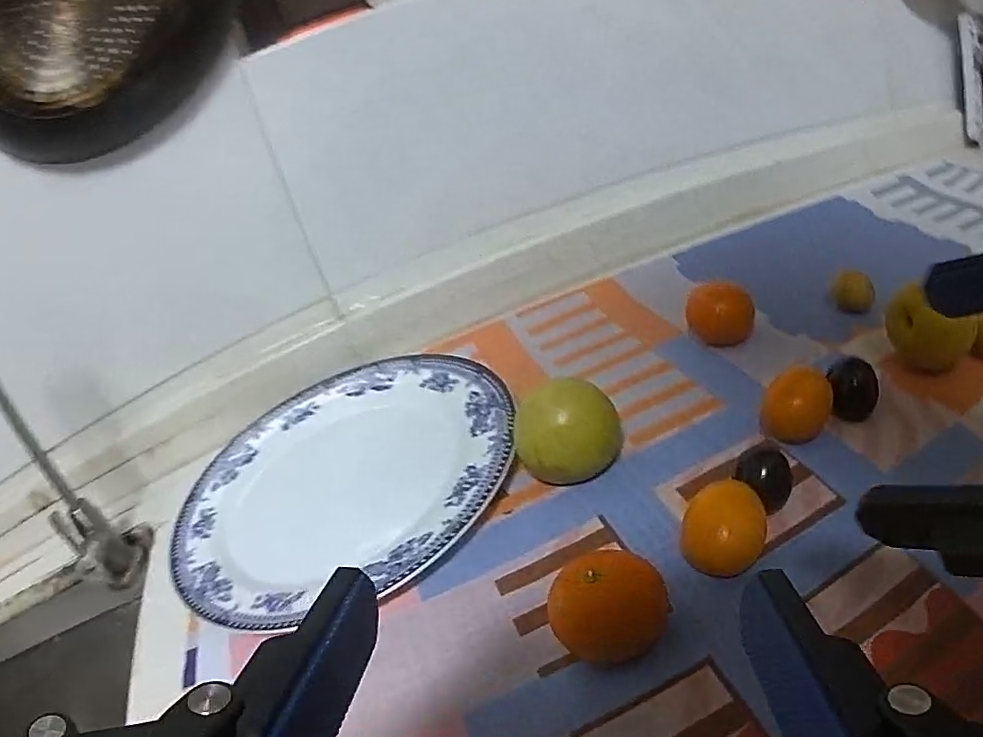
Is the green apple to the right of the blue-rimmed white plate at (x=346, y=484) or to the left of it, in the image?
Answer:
right
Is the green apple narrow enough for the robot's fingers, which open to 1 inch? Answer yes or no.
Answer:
No
